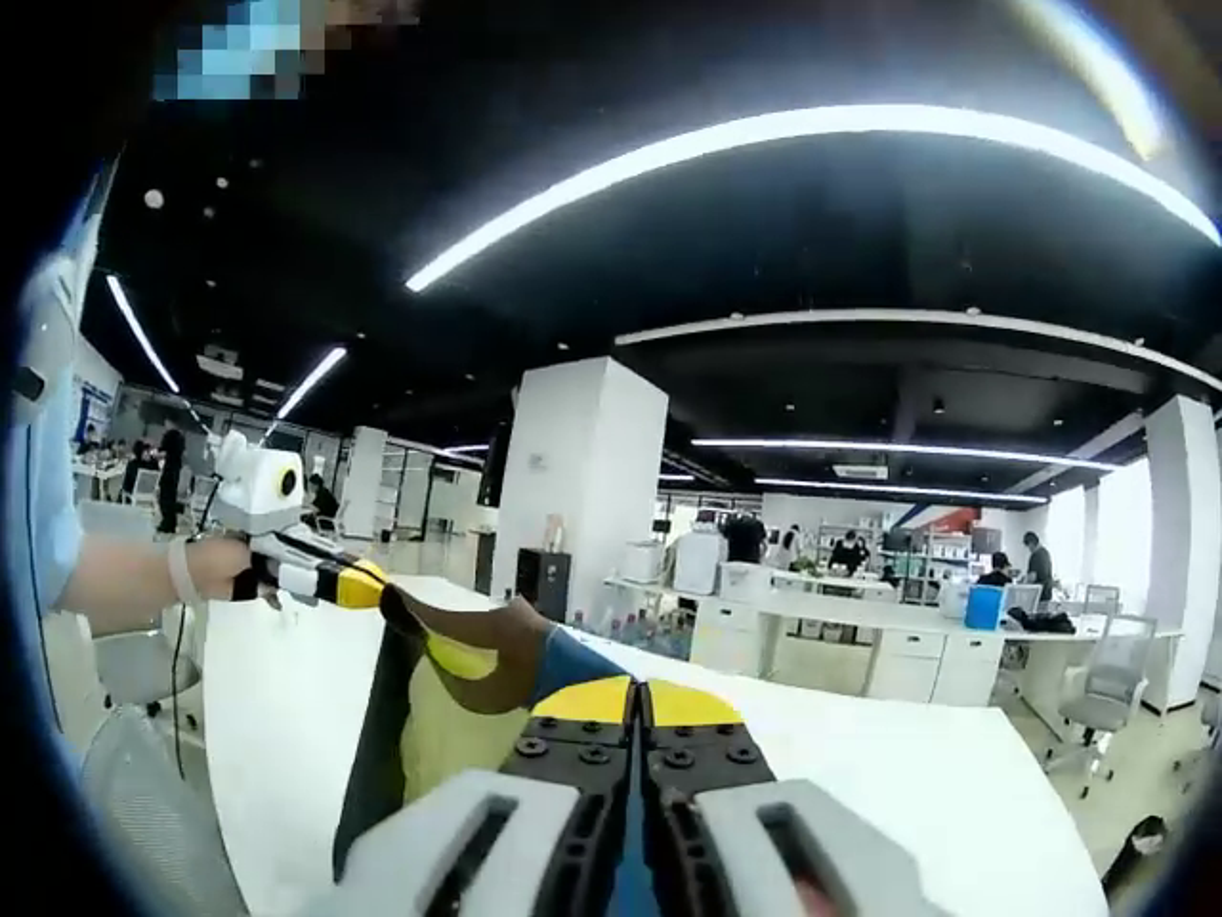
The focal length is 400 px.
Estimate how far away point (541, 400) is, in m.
3.444
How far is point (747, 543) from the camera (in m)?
3.705
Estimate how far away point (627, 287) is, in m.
2.487
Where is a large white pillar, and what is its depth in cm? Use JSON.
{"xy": [587, 434], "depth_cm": 312.6}
